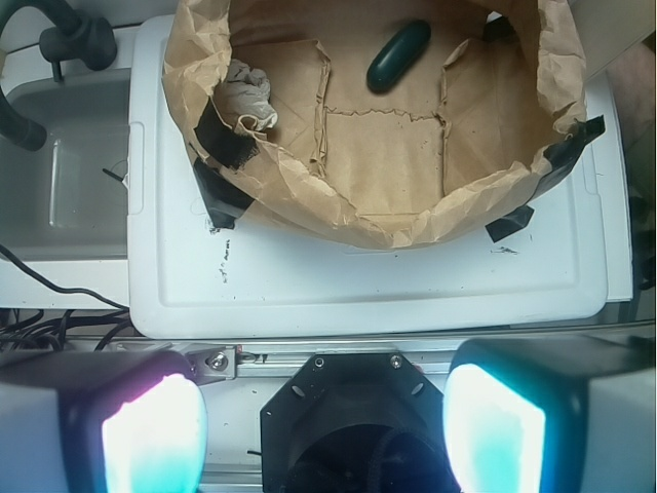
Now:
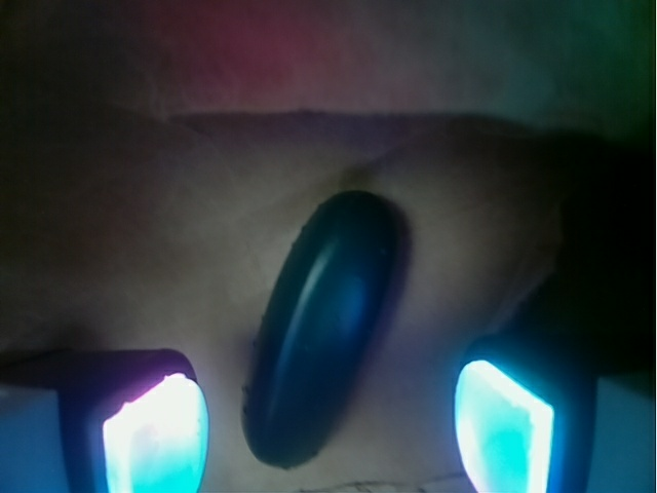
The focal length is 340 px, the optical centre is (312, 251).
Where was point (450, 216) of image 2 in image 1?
[439, 44]
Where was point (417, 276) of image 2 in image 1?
[426, 55]
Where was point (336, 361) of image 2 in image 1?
[407, 53]
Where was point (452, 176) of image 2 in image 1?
[443, 35]
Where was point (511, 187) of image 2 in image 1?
[456, 43]
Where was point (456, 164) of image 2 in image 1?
[444, 32]
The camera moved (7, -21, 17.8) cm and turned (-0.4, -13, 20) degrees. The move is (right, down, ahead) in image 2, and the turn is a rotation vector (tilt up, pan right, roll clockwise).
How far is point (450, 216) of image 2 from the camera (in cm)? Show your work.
Same point in image 1: (439, 44)
Lens distortion: too large to triangulate
Estimated depth ≈ 7.8 cm
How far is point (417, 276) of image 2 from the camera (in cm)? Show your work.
Same point in image 1: (426, 55)
Lens distortion: too large to triangulate
Estimated depth ≈ 8.0 cm
